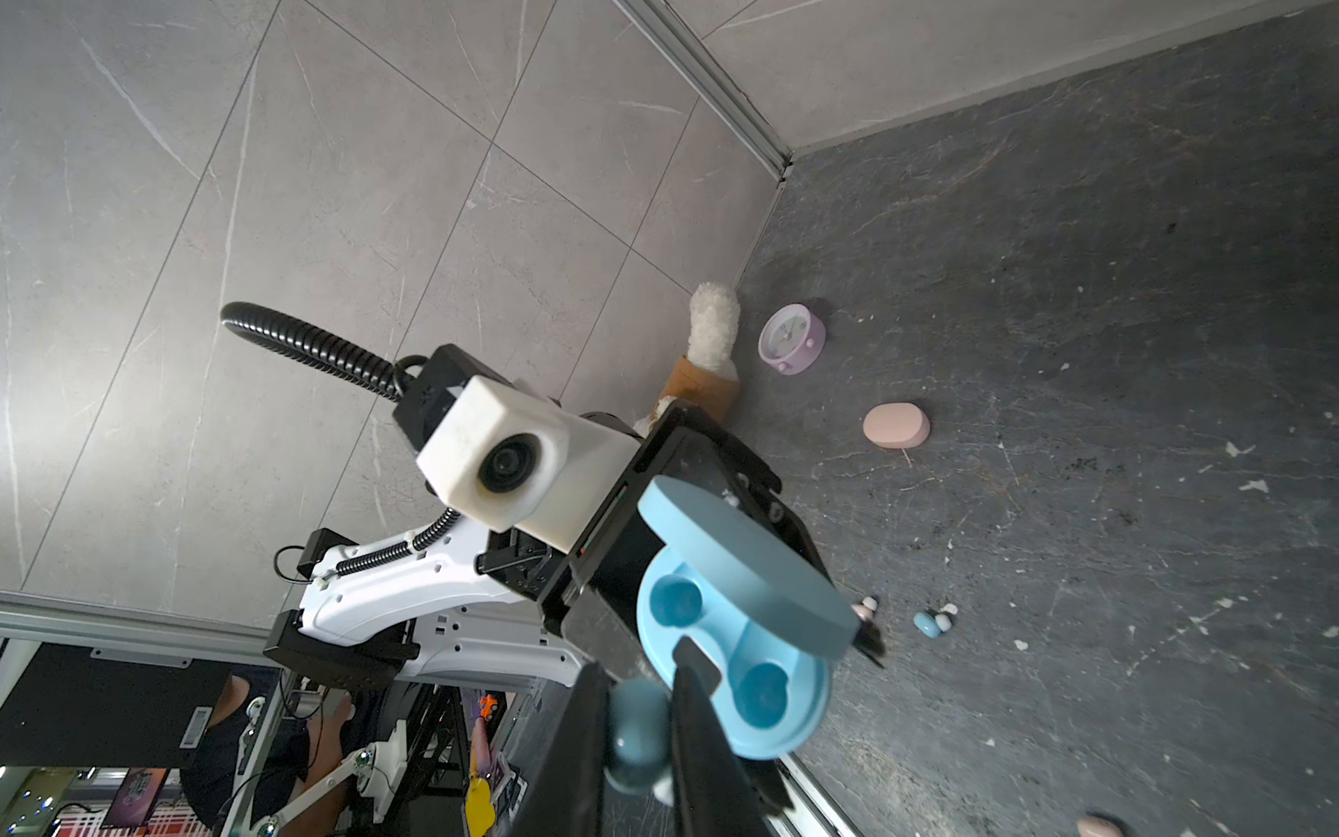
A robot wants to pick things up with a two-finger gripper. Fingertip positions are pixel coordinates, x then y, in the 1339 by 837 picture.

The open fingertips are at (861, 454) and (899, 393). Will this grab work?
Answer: Yes

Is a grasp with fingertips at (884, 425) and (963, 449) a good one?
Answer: No

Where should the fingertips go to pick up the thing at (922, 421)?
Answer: [[894, 461], [905, 400]]

